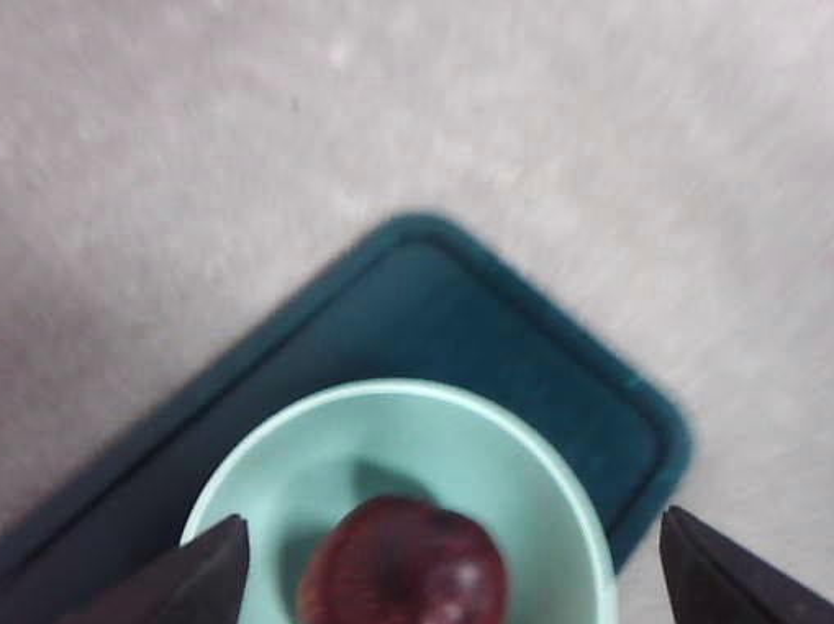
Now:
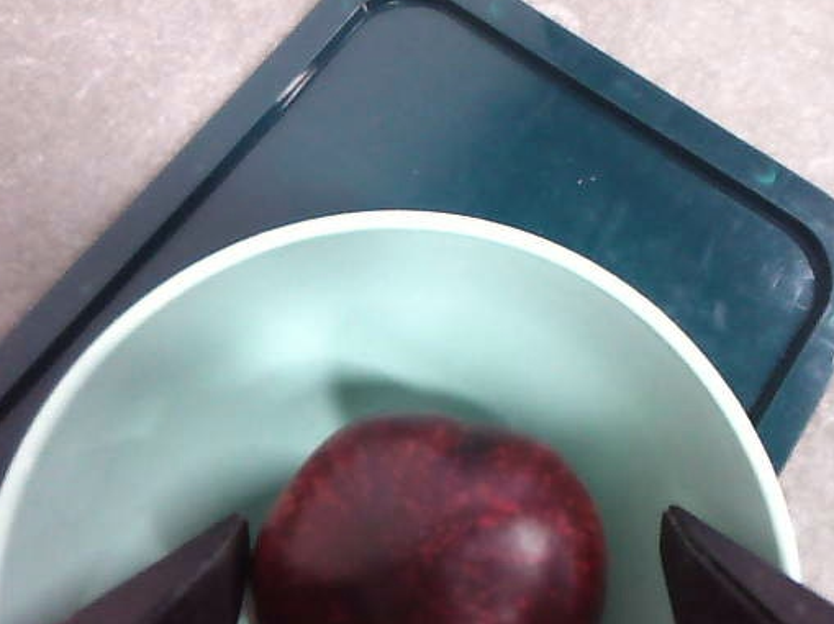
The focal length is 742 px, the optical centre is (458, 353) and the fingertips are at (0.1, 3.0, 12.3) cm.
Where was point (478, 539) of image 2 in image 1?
[440, 565]
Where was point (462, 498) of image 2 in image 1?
[434, 543]
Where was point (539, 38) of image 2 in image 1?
[502, 275]
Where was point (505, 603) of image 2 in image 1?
[454, 600]
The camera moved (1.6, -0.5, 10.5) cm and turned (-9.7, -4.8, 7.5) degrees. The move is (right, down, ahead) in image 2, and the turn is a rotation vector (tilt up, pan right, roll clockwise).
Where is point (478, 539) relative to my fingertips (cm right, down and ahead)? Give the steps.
Same point in image 1: (440, 565)
Lens distortion: small
Without the rotation = (440, 565) rotated by (9.7, 4.8, -7.5) degrees = (521, 431)
Disparity in y = 431 - 539 = -108 px
Pixels from centre = 431 - 353 = 78 px
Depth = (focal length * move down - pixels from centre * move ahead) / disparity = (742 * (-0.5) - 78 * 10.5) / (-108) = (-371 - 819) / (-108) = -1190 / (-108) = 11.0 cm
Right of the camera = (x - centre x) * depth / focal length = (478 - 458) * 11.0 / 742 = 0.3 cm
Down from the camera = (y - centre y) * depth / focal length = (539 - 353) * 11.0 / 742 = 2.8 cm
Offset = (right, down, depth) - fingertips = (0.3, 2.8, 11.0) - (0.1, 3.0, 12.3) = (0.2, -0.2, -1.3) cm
If I closed now, would that point be between the fingertips? yes
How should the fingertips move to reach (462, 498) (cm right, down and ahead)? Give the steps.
Same point in image 1: (434, 543)
Lens distortion: small
Without the rotation = (434, 543) rotated by (9.7, 4.8, -7.5) degrees = (512, 411)
Disparity in y = 411 - 498 = -87 px
Pixels from centre = 411 - 353 = 58 px
Depth = (focal length * move down - pixels from centre * move ahead) / disparity = (742 * (-0.5) - 58 * 10.5) / (-87) = (-371 - 609) / (-87) = -980 / (-87) = 11.3 cm
Right of the camera = (x - centre x) * depth / focal length = (462 - 458) * 11.3 / 742 = 0.1 cm
Down from the camera = (y - centre y) * depth / focal length = (498 - 353) * 11.3 / 742 = 2.2 cm
Offset = (right, down, depth) - fingertips = (0.1, 2.2, 11.3) - (0.1, 3.0, 12.3) = (0.0, -0.8, -1.0) cm
If I closed now, would that point be between the fingertips? maybe
